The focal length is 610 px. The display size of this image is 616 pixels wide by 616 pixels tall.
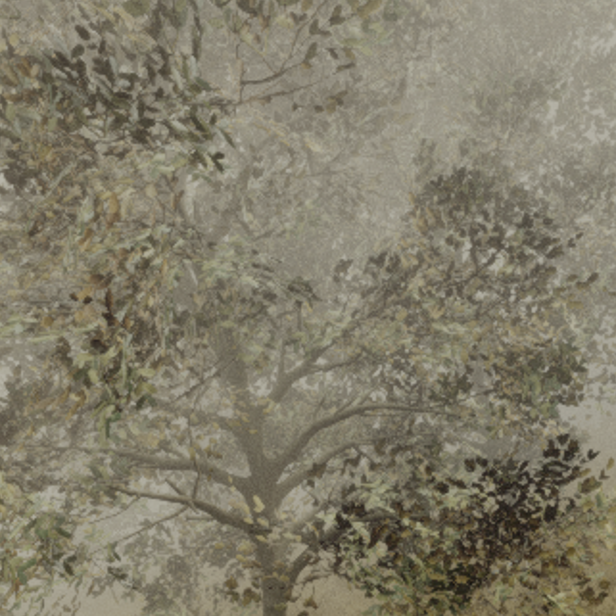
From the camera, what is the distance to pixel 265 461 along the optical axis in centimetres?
862

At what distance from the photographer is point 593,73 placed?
12499mm

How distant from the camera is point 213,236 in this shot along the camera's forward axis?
30.1 feet

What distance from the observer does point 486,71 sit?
12549 millimetres

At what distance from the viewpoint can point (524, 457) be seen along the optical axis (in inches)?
615

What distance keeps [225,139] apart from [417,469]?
5602 millimetres

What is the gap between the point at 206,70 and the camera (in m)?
9.38

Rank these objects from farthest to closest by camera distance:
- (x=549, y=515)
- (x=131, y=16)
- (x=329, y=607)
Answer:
1. (x=329, y=607)
2. (x=549, y=515)
3. (x=131, y=16)

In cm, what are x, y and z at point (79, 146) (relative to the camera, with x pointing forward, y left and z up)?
(485, 152, 104)

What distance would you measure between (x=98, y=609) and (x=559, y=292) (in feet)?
58.4

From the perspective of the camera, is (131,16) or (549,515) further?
(549,515)

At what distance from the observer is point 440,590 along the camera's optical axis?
5.70 metres

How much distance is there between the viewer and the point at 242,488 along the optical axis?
8.40 metres

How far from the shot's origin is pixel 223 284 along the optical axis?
25.0ft

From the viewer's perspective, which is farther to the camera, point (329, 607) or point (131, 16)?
point (329, 607)

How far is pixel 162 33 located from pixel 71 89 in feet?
2.98

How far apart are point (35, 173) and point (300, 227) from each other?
3.37 m

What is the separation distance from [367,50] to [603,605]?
7.82 metres

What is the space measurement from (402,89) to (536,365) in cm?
411

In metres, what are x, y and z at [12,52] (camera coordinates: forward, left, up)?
(5.04, 1.97, 1.67)

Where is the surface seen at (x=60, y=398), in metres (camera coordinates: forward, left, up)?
(4.97, 1.84, -0.74)

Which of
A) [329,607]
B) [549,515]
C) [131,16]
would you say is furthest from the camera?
[329,607]
